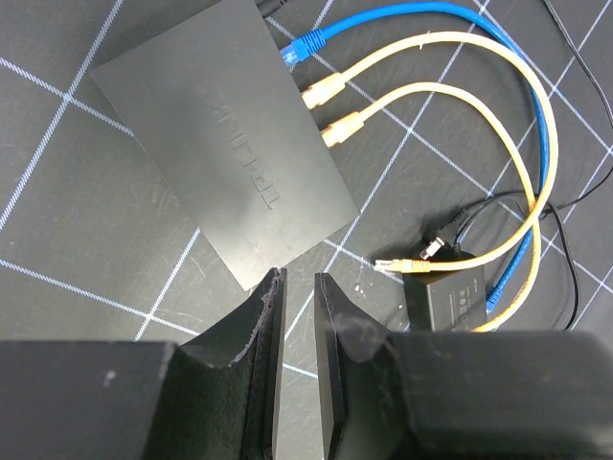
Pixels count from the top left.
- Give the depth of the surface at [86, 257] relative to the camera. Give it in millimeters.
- 243 mm
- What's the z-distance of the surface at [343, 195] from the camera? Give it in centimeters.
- 26.3 cm
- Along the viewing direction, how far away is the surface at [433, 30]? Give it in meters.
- 0.280 m
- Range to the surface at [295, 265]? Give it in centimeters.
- 29.4 cm
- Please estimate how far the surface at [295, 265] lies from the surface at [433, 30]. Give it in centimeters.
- 20.7 cm
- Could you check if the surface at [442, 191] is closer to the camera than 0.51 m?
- yes
